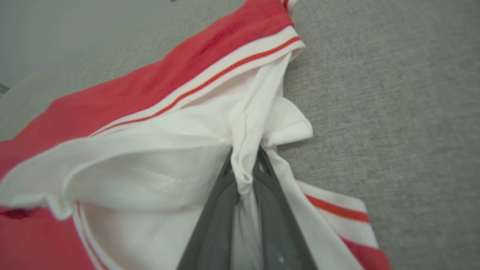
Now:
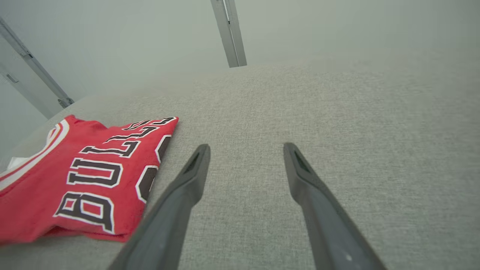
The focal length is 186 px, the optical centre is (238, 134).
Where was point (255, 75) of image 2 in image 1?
[178, 9]
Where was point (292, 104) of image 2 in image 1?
hidden
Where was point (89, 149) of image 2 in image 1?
out of view
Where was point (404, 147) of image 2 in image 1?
[399, 99]
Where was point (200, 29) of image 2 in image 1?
out of view
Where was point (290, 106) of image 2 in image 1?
hidden
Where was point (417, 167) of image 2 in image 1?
[426, 140]
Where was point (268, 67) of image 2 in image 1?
out of view
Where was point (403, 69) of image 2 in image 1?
out of view
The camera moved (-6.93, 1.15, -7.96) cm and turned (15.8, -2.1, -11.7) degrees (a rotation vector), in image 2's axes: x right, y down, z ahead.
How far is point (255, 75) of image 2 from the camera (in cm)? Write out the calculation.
Same point in image 1: (178, 9)
Lens distortion: small
Without the rotation = (178, 9) rotated by (-15.8, 2.1, 11.7) degrees = (211, 66)
Parallax in x = 211 - 255 = -44 px
Pixels from centre = 211 - 238 = -27 px
Depth = (focal length · move right - pixels from centre · move ahead) / parallax = (186 · (-6.93) - (-27) · (-7.96)) / (-44) = (-1288.98 - 214.92) / (-44) = -1503.9 / (-44) = 34.2 cm
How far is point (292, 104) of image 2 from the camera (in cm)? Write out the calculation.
Same point in image 1: hidden, so can't triangulate
Depth by eye ≈ 23.8 cm
